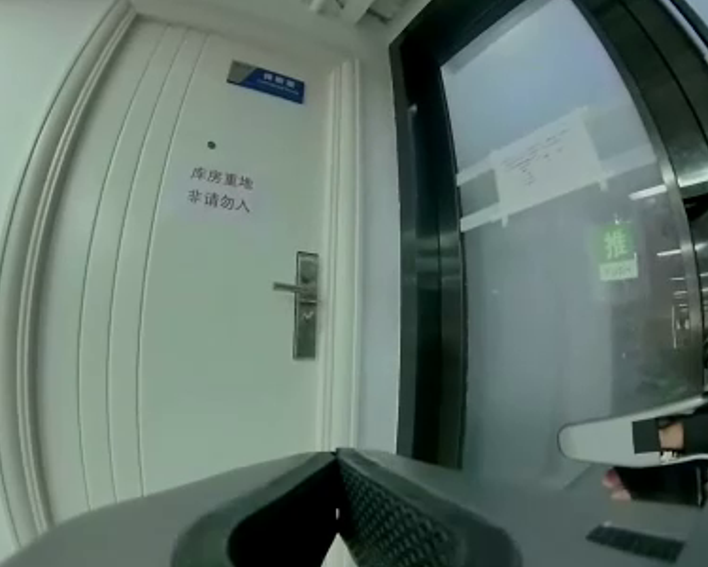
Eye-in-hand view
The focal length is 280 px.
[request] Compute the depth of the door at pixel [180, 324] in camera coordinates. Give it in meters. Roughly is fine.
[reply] Roughly 0.67 meters from the viewpoint.
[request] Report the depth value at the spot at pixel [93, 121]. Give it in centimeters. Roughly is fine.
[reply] About 61 centimeters.
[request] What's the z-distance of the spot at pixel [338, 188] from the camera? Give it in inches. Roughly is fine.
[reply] The depth is 37 inches.
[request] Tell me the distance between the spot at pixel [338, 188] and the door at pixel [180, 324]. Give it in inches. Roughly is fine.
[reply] ~26 inches
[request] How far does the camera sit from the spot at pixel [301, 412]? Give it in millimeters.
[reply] Somewhere near 788 millimeters.
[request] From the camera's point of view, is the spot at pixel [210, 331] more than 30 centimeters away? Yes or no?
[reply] Yes
